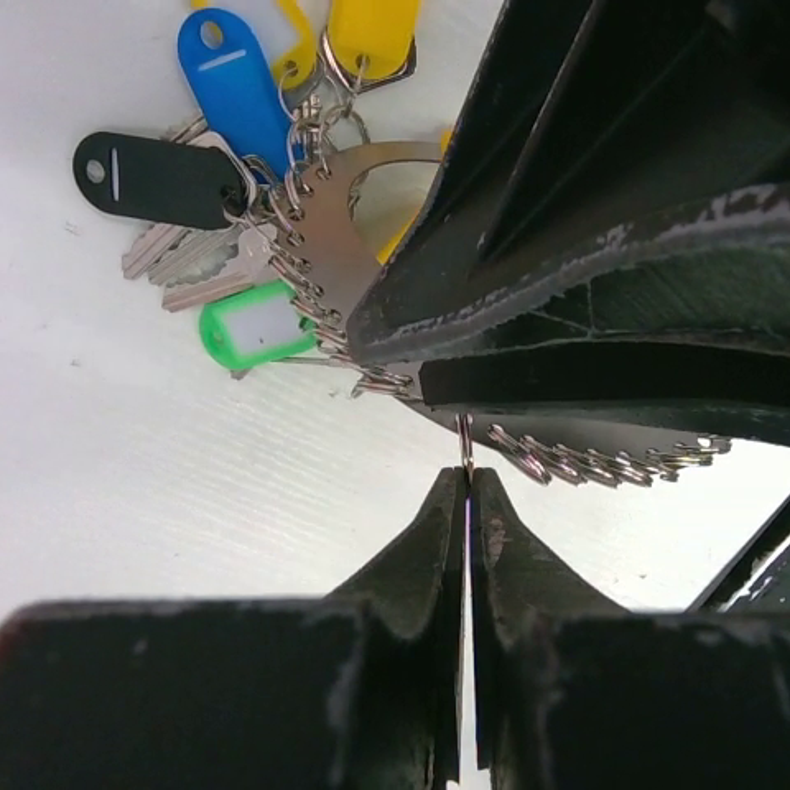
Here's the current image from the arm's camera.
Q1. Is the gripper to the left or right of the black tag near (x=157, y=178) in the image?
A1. right

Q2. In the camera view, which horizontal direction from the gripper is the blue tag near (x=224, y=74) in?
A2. left

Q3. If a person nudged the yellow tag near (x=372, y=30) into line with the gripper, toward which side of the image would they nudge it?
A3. right

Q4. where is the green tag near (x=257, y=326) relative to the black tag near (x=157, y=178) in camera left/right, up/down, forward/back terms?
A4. right: 2.0 cm, then down: 3.8 cm, then forward: 2.4 cm

